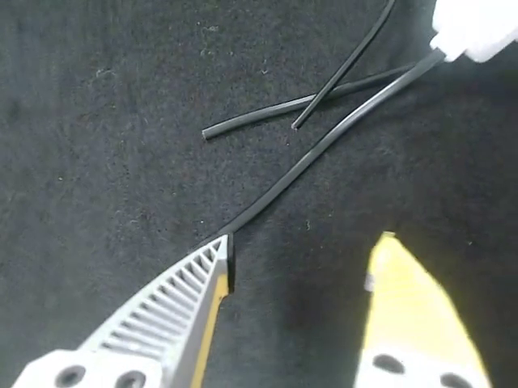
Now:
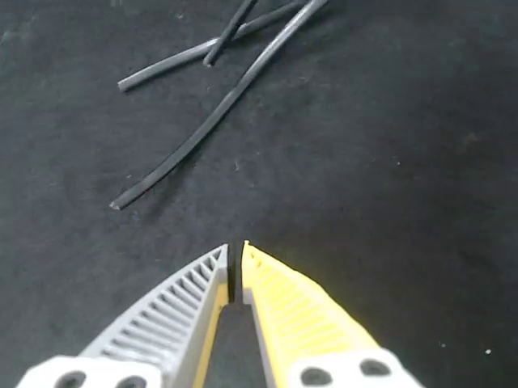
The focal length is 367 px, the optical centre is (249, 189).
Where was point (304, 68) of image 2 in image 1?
[382, 136]
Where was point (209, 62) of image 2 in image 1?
[289, 121]
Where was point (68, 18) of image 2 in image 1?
[157, 63]
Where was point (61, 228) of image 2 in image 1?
[136, 265]
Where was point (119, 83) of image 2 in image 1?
[203, 131]
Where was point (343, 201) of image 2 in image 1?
hidden
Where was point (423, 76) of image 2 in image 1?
[501, 158]
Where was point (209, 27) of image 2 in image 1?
[292, 87]
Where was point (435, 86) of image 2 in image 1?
[512, 169]
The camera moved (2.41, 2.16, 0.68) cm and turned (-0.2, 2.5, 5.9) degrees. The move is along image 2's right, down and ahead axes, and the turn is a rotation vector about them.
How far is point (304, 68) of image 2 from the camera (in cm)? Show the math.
Match in image 1: (382, 136)
Lens distortion: small
Without the rotation = (382, 136) rotated by (0.2, -2.5, -5.9) degrees = (358, 123)
Shift in y = 123 - 68 = 55 px
Pixels from centre = 123 - 189 = -66 px
Depth = (focal length * move down - pixels from centre * move ahead) / shift = (367 * 2.16 - (-66) * 0.68) / 55 = (792.72 - (-44.88)) / 55 = 837.6 / 55 = 15.2 cm
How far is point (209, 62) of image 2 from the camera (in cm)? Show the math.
Match in image 1: (289, 121)
Lens distortion: small
Without the rotation = (289, 121) rotated by (0.2, -2.5, -5.9) degrees = (266, 117)
Shift in x = 266 - 209 = 57 px
Pixels from centre = 266 - 249 = 17 px
Depth = (focal length * move right - pixels from centre * move ahead) / shift = (367 * 2.41 - 17 * 0.68) / 57 = (884.47 - 11.56) / 57 = 872.91 / 57 = 15.3 cm
